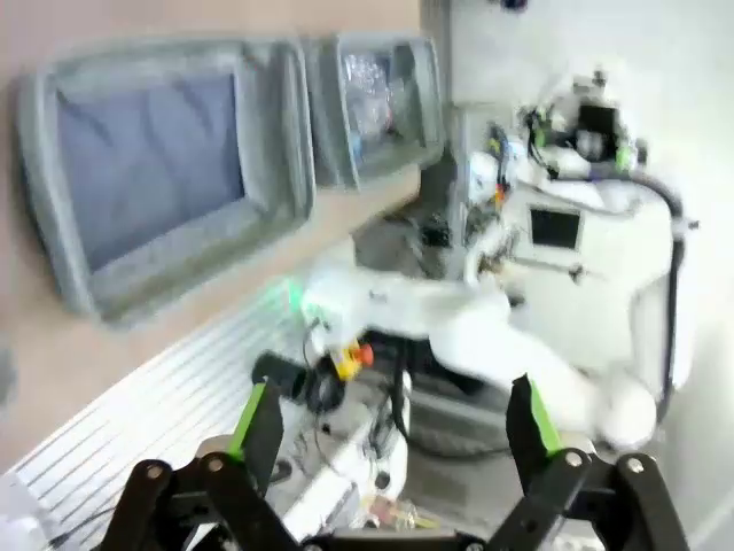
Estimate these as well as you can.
Seen from the camera, the spot at pixel (x=169, y=195) lies at a depth of 0.37 m.
The distance of the spot at pixel (x=526, y=346) from the spot at pixel (x=396, y=386) is about 0.53 m.
Between the spot at pixel (x=396, y=386) and the spot at pixel (x=686, y=141), the object deeper in the scene is the spot at pixel (x=686, y=141).
From where the picture was taken, the spot at pixel (x=332, y=199) is about 0.63 m away.
Seen from the camera, the spot at pixel (x=267, y=121) lies at a depth of 0.44 m.
Between the spot at pixel (x=526, y=346) and the spot at pixel (x=639, y=233), the one more in the foreground is the spot at pixel (x=526, y=346).
Taking depth into account, the spot at pixel (x=686, y=141) and the spot at pixel (x=267, y=121) are 3.24 m apart.
